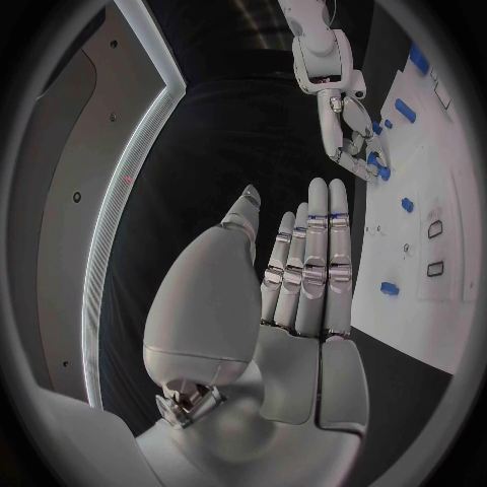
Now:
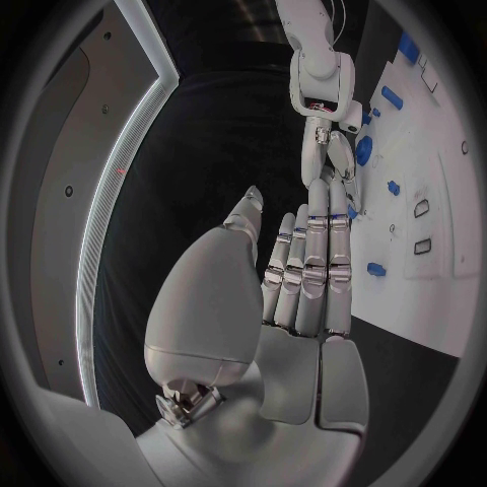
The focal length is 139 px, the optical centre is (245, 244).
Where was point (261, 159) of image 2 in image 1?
[269, 169]
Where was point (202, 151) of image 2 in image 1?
[210, 161]
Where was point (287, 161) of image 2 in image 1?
[295, 171]
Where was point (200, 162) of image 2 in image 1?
[208, 172]
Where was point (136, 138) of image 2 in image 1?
[143, 146]
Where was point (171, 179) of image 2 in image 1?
[179, 188]
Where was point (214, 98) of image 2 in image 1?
[221, 107]
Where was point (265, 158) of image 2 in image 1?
[273, 168]
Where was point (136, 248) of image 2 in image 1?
[143, 256]
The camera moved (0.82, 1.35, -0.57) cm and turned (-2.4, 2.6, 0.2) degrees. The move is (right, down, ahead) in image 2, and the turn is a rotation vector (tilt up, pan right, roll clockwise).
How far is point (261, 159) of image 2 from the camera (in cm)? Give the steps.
Same point in image 1: (269, 169)
Lens distortion: too large to triangulate
Depth ≈ 61.2 cm
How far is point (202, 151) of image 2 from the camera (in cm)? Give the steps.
Same point in image 1: (210, 161)
Lens distortion: too large to triangulate
Depth ≈ 62.5 cm
